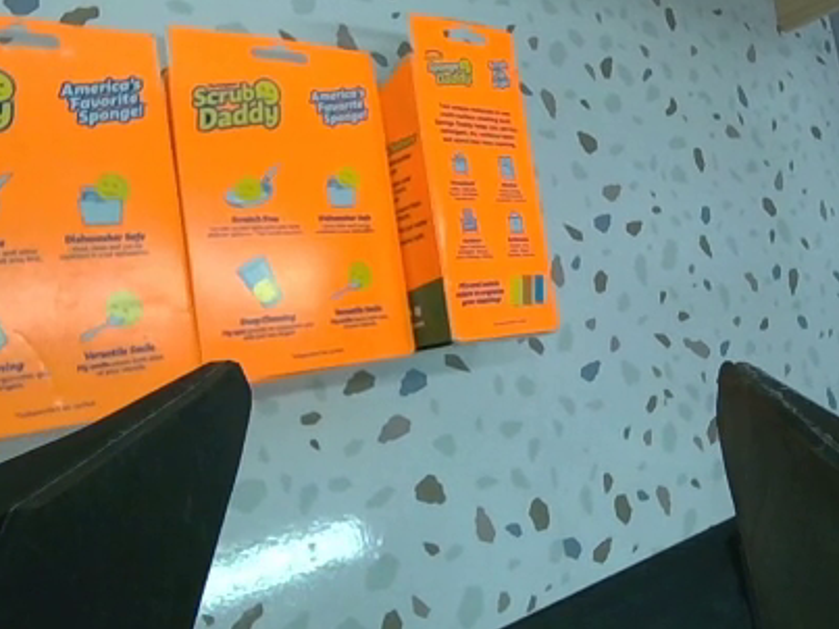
Query: Please estimate the fingertips' distance from the orange pack located at column 17, row 221. Roughly is fine. Tell me briefly.
Result: 9 inches, roughly.
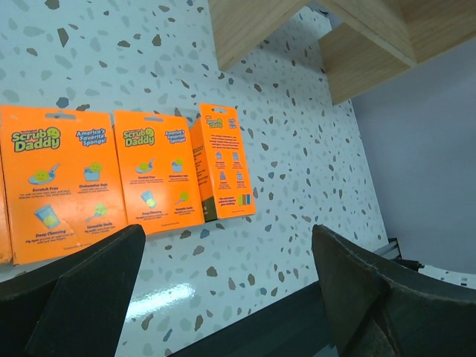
Query: Please estimate the fingertips' distance from the orange pack located at column 65, row 201. Roughly is fine. Tell me briefly.
Result: 9 inches, roughly.
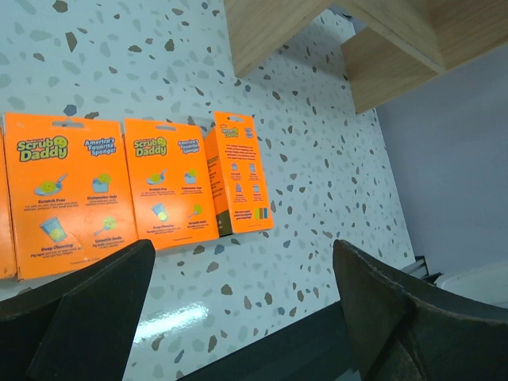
Query: Please estimate the fingertips' distance from the orange pack located at column 71, row 204. Roughly is fine. Tell me briefly.
Result: 9 inches, roughly.
